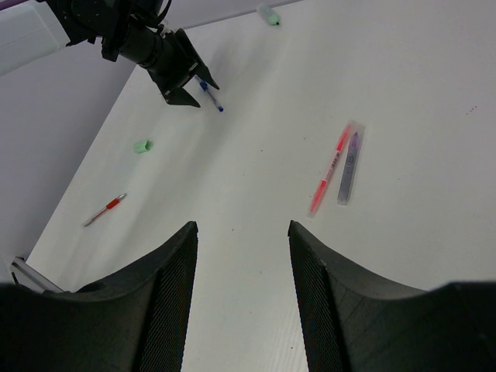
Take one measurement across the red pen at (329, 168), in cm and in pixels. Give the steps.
Real size ≈ 14.8 cm
Endpoints: (310, 214), (350, 121)
Apparent size = √((350 − 310)² + (214 − 121)²) = 101 px
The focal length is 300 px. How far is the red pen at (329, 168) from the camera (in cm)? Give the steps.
Distance = focal length × real size ÷ apparent size = 300 × 14.8 ÷ 101 = 44.0 cm
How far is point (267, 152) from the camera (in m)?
0.487
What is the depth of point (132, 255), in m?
0.542
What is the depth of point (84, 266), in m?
0.600
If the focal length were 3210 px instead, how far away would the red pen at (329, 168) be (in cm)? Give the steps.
Distance = focal length × real size ÷ apparent size = 3210 × 14.8 ÷ 101 = 470.4 cm
